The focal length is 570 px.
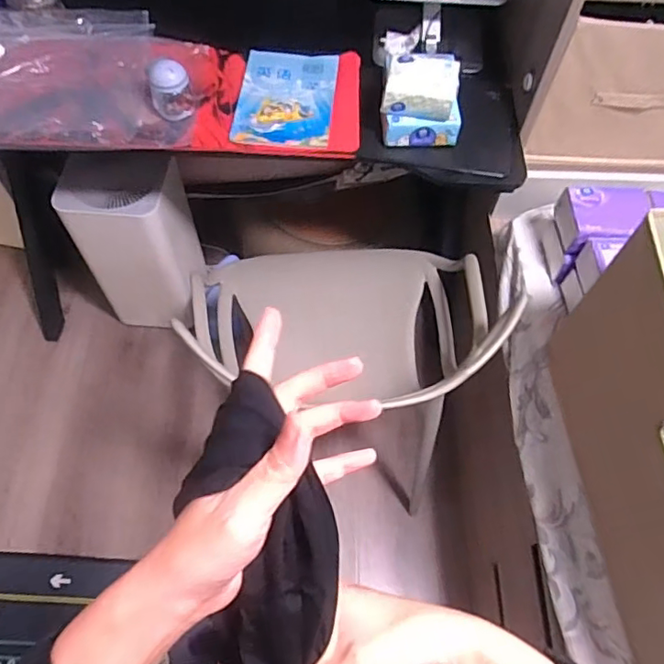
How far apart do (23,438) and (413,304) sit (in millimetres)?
1149

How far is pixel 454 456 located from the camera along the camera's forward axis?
1.53m

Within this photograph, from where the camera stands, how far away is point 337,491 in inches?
58.23

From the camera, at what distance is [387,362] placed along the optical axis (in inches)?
46.35

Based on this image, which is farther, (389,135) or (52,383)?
(52,383)

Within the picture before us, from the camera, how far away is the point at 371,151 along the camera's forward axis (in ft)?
3.60

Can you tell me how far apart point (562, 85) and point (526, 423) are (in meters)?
0.62

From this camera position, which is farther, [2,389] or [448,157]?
[2,389]

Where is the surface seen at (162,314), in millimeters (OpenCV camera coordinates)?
(-487, -51, 1636)

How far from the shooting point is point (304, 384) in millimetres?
335

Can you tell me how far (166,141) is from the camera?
42.48 inches

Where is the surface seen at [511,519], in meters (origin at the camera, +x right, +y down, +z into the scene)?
(0.356, 0.373, 1.130)

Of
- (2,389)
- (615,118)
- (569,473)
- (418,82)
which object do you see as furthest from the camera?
(2,389)

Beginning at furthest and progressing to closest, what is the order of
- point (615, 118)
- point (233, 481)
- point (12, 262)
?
point (12, 262), point (615, 118), point (233, 481)

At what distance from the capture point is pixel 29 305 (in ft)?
5.99

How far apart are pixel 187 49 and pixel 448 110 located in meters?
0.60

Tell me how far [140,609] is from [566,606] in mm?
784

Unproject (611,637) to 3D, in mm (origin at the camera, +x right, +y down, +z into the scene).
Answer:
(391, 429, 797)

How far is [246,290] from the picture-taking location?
4.070 ft

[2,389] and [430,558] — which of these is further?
[2,389]

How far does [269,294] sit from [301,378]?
0.92m

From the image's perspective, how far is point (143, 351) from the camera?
172.7 cm

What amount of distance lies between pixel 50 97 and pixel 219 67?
343mm
